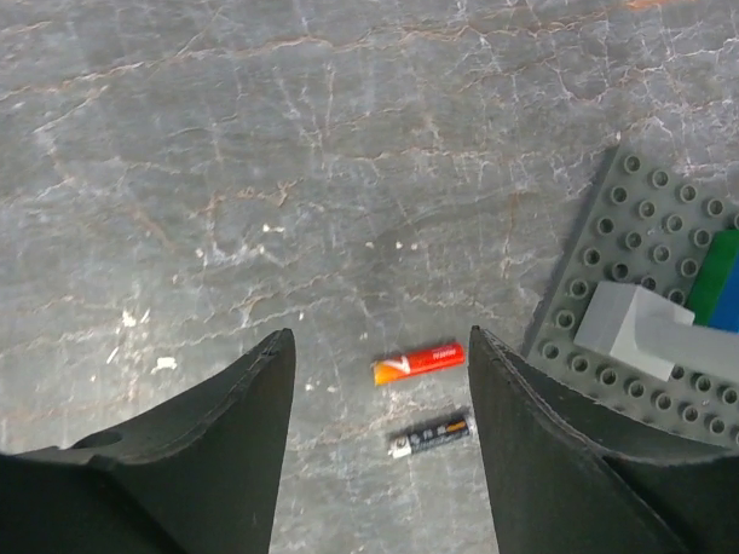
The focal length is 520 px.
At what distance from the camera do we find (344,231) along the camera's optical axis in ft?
0.793

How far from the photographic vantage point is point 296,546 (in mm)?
244

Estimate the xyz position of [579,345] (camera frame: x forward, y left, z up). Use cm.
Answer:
(23.7, -9.7, -3.1)

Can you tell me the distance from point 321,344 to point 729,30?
0.258 m

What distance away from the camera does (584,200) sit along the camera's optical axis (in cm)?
25.3

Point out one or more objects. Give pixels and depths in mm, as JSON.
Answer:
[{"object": "batteries", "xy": [420, 363], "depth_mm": 237}, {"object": "table", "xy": [119, 172], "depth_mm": 231}]

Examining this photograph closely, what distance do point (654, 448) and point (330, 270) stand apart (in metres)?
0.186

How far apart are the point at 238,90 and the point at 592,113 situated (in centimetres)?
16.8

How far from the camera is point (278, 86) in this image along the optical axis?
237mm

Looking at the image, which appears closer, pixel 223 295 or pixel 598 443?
pixel 598 443

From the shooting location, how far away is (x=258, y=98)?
23.6 cm

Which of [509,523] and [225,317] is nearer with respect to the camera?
[509,523]

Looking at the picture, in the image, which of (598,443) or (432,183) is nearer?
(598,443)

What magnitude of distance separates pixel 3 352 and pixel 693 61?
0.352 m

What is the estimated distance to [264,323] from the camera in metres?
0.239

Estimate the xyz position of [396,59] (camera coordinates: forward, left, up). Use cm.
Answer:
(24.1, -1.3, 10.0)

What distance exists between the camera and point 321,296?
24.2cm

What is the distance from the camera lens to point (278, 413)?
0.410 ft
